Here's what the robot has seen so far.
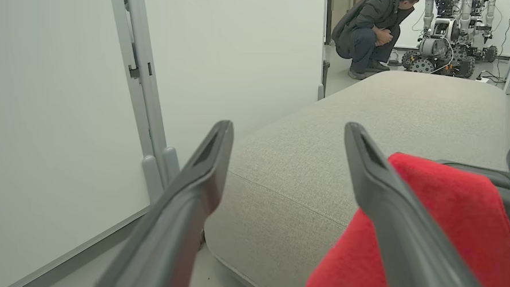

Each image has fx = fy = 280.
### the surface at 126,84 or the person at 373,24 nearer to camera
the surface at 126,84

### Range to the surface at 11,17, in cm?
53.8 cm

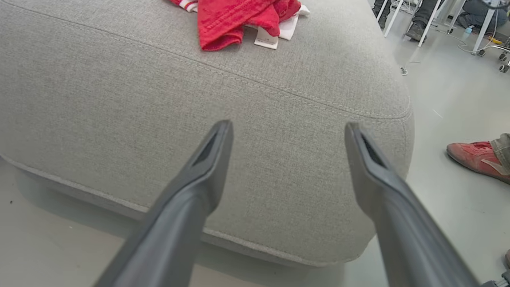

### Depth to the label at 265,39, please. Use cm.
30.1 cm

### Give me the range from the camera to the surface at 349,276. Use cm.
50.0 cm

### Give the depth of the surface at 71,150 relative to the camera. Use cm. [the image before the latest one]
69.5 cm

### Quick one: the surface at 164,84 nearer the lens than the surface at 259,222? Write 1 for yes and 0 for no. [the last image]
1

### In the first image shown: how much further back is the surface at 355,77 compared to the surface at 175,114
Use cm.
157.2 cm

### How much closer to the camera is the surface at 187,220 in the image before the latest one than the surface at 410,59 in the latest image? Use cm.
149.7 cm

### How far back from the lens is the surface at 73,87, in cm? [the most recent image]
30.3 cm

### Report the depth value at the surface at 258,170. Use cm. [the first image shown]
55.6 cm

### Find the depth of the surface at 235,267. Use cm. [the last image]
47.8 cm

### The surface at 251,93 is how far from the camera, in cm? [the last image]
27.7 cm

